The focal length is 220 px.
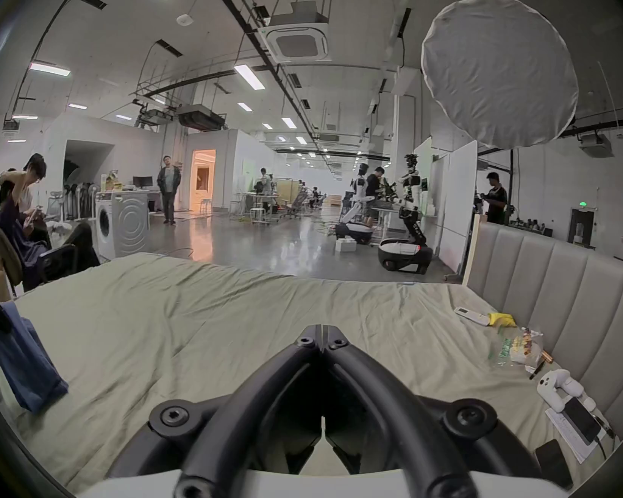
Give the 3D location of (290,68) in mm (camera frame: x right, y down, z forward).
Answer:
(-735, -5529, 5044)

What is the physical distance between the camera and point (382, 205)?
3813 millimetres

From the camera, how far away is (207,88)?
5.223m

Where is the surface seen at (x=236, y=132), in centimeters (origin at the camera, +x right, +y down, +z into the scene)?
(-256.6, -382.5, 620.4)

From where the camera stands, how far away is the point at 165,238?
3.595 m

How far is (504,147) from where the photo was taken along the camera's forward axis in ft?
2.413

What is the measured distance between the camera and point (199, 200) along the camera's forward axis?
678.3 centimetres

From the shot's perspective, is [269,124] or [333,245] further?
[269,124]

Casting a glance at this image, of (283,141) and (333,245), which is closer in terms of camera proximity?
(333,245)

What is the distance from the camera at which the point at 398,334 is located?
0.593 meters

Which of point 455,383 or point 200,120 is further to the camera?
point 200,120

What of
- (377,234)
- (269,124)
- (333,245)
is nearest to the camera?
(333,245)

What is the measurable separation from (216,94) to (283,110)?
2.412 meters

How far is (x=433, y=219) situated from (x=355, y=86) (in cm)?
506.7

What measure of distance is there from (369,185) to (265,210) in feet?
9.149

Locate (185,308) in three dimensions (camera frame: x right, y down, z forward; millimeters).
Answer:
(-429, 205, 635)

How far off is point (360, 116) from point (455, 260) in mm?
6373

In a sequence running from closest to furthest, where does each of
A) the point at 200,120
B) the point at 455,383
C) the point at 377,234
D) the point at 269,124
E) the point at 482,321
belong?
the point at 455,383
the point at 482,321
the point at 377,234
the point at 200,120
the point at 269,124

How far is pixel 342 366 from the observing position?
2.89 inches

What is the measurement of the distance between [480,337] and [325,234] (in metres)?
4.283

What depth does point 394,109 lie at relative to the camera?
196.40 inches

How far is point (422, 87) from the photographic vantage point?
4.484 meters

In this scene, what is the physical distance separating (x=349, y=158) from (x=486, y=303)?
269.80 inches
